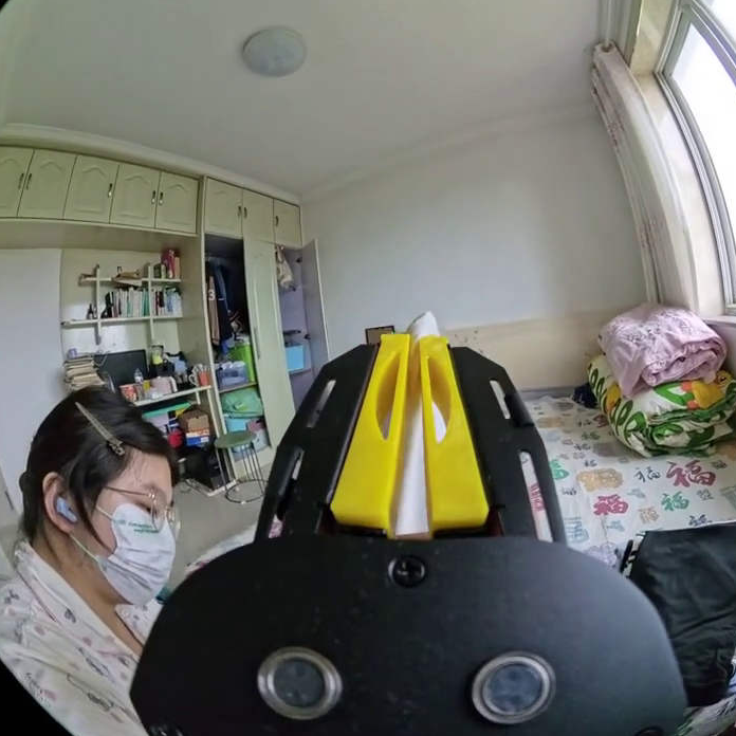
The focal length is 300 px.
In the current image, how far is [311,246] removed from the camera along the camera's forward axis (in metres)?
5.047

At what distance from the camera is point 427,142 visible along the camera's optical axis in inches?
140.76

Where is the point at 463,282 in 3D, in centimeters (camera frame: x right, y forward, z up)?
(127.8, 378.7, 114.5)

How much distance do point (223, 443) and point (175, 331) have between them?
6.682ft

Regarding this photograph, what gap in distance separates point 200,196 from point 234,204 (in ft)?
1.867

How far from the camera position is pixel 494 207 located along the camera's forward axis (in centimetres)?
334.7

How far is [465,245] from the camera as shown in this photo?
3.672 metres

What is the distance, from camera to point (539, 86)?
2.114 metres

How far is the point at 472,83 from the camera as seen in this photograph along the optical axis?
7.464ft

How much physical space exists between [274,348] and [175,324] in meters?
1.660

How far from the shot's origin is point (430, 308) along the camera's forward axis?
12.395 feet

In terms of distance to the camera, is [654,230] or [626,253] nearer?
[654,230]

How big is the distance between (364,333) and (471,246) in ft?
6.943

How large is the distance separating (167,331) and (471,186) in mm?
4919

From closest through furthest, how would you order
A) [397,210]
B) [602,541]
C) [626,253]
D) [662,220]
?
[602,541] < [662,220] < [626,253] < [397,210]

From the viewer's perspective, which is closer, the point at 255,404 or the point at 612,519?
the point at 612,519

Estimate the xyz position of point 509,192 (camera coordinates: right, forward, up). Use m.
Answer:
(1.792, 3.190, 2.269)

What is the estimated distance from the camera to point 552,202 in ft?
9.496

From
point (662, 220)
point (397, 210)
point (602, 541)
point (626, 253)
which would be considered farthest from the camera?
point (397, 210)

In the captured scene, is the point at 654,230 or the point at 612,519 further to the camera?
the point at 654,230

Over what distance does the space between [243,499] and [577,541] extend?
367.6 cm

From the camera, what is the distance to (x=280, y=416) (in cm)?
483.9

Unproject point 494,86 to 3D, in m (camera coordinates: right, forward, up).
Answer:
(1.345, 2.271, 3.220)
